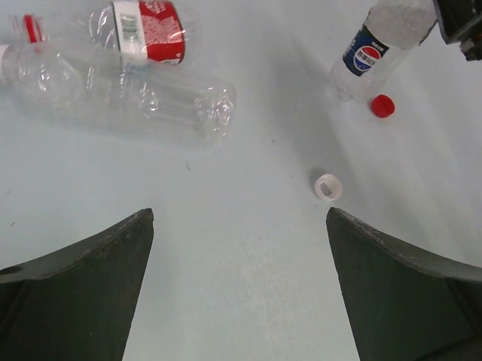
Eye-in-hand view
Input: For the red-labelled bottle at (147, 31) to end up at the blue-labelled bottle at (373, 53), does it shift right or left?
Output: Right
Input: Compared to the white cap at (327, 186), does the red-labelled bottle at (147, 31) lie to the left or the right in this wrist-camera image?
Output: Left
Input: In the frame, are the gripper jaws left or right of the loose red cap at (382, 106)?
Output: Left
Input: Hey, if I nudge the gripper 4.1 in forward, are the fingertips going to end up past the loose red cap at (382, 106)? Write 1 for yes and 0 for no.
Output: 0
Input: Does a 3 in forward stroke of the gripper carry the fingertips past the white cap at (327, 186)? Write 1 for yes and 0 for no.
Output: 0
